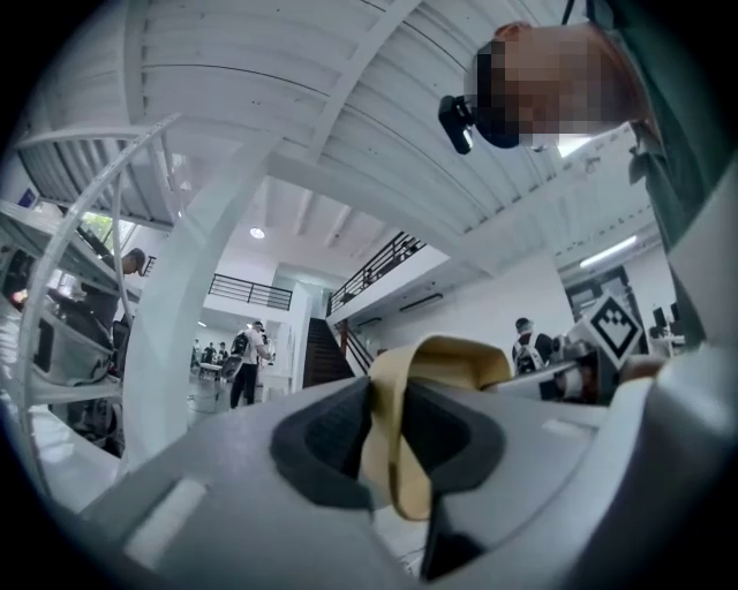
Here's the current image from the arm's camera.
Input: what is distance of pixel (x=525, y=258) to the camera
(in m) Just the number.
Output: 2.37
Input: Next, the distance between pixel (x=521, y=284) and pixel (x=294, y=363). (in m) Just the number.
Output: 3.89
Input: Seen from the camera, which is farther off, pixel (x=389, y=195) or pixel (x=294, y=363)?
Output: pixel (x=294, y=363)
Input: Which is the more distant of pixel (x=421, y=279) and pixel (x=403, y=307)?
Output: pixel (x=403, y=307)
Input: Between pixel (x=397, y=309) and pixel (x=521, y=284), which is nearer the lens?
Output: pixel (x=521, y=284)
